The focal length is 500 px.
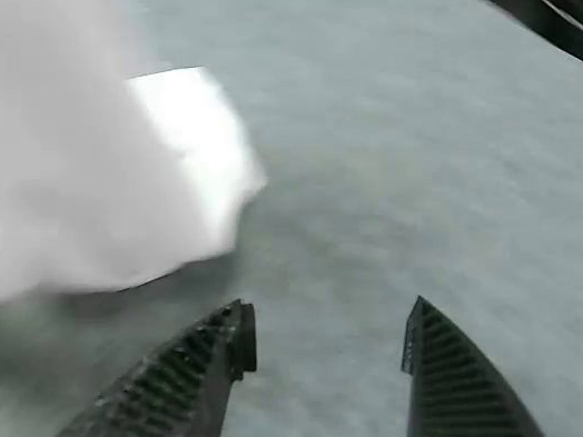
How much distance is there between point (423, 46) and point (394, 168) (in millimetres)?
107

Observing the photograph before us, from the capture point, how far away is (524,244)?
1.162 feet

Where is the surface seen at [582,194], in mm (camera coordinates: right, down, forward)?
(210, -18, 371)

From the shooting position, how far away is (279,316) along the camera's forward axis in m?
0.318

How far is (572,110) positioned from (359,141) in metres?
0.169

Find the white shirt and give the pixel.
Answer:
(100, 188)

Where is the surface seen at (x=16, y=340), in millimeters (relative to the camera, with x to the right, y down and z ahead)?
(-163, 72, 297)

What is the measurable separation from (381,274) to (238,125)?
14.2 centimetres

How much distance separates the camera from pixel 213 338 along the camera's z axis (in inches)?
4.45

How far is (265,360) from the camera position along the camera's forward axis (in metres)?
0.309

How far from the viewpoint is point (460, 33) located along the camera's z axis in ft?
1.319

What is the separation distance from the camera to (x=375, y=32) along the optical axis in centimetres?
39.3

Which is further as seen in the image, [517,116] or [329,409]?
[517,116]

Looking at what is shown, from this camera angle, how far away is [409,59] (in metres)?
0.390

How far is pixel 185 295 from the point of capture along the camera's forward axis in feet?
1.038

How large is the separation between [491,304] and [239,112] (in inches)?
8.49
